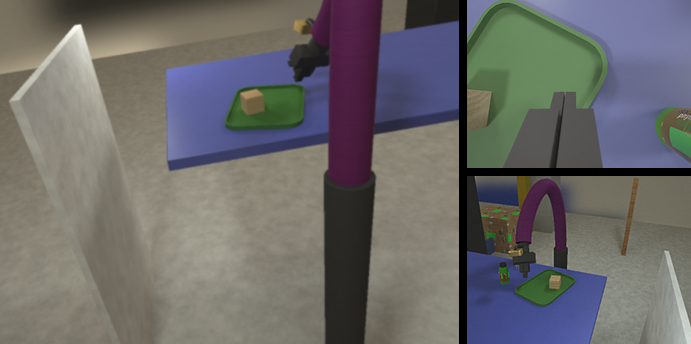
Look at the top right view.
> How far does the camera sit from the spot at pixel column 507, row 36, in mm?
About 185 mm.
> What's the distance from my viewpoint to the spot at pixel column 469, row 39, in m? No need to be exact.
About 0.18 m.
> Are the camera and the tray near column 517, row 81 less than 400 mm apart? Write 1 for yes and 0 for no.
1
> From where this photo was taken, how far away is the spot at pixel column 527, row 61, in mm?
About 176 mm.
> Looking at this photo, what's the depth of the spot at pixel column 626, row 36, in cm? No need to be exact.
About 16 cm.
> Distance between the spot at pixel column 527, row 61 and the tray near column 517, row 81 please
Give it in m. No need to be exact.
About 0.03 m.
